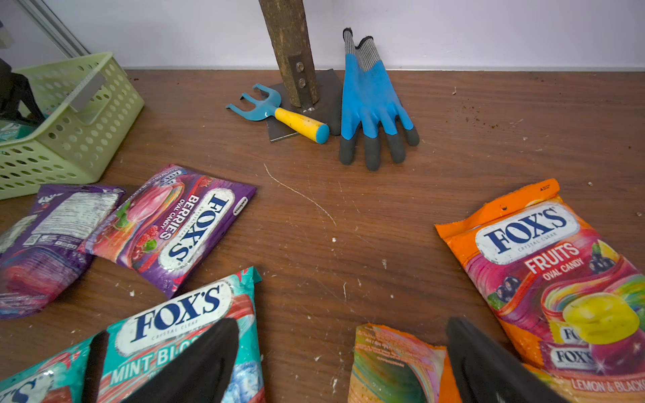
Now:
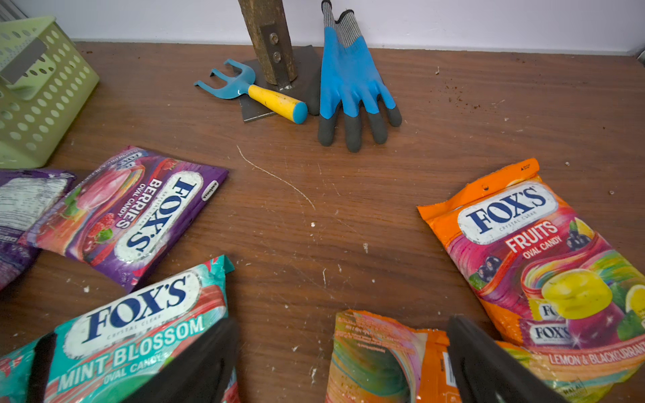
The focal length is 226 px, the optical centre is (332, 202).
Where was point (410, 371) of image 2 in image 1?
[429, 386]
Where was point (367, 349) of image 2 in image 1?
[387, 363]
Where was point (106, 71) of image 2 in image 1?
[150, 95]
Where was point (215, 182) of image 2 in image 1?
[245, 198]
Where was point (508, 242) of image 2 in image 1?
[527, 263]
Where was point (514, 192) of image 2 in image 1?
[533, 213]
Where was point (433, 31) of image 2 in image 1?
[450, 53]
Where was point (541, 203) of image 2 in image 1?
[562, 224]
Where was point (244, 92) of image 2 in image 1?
[271, 114]
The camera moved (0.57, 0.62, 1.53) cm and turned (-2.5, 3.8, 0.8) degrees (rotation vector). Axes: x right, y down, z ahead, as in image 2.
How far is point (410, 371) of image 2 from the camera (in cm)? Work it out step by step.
In image 1: (429, 386)
Lens distortion: small, but non-square pixels can throw off triangulation
Depth ≈ 15.2 cm
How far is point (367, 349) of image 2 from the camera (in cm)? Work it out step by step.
In image 1: (387, 363)
Lens distortion: small, but non-square pixels can throw off triangulation
Depth ≈ 16.3 cm
